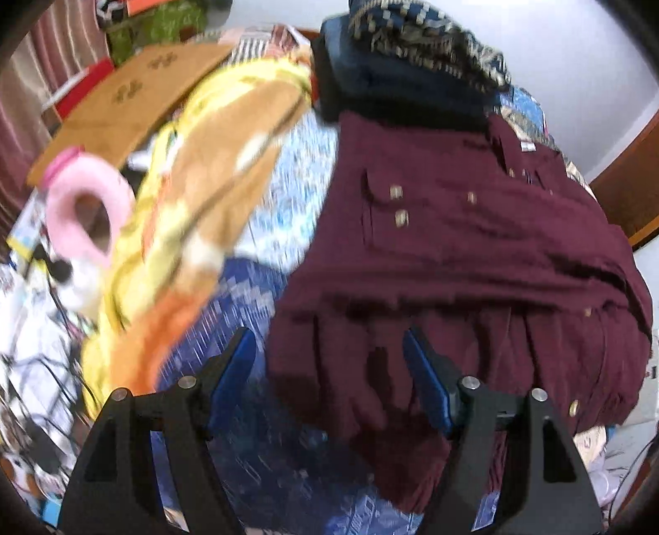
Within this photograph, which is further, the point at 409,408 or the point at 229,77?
the point at 229,77

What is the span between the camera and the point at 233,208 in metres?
0.207

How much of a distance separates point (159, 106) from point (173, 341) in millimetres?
431

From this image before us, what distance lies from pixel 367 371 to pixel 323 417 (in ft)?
0.124

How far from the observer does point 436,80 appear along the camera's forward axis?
225 mm

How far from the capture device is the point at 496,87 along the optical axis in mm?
202

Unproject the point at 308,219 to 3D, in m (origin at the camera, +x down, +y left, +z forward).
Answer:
(-0.046, 0.020, 0.245)

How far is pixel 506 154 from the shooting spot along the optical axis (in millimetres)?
254

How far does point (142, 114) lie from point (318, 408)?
1.691 feet

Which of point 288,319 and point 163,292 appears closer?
point 288,319

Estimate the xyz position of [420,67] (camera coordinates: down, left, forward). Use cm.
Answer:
(-22.9, -10.5, 21.3)

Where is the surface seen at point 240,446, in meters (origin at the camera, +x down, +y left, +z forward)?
(0.106, 0.053, 0.118)

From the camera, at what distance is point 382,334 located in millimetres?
150

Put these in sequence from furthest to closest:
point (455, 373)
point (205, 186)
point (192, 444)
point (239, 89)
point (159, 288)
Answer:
point (239, 89) → point (205, 186) → point (159, 288) → point (455, 373) → point (192, 444)

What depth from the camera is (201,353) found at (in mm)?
140

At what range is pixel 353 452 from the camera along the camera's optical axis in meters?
0.125

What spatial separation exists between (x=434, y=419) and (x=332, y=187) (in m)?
0.225

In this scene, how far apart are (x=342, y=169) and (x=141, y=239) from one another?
20.6 centimetres

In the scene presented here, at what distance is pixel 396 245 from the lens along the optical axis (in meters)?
0.199

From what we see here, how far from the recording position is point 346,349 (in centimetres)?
14.5

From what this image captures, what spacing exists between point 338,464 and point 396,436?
42mm

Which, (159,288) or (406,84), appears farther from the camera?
(406,84)

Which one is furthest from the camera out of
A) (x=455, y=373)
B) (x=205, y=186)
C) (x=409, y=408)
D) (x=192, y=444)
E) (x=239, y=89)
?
(x=239, y=89)
